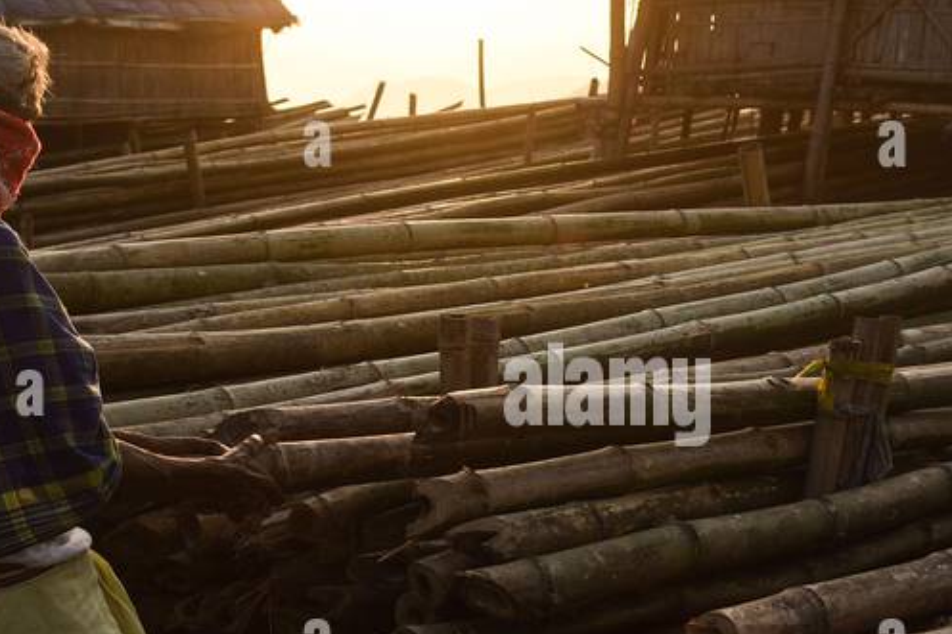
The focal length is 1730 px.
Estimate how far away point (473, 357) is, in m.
5.074
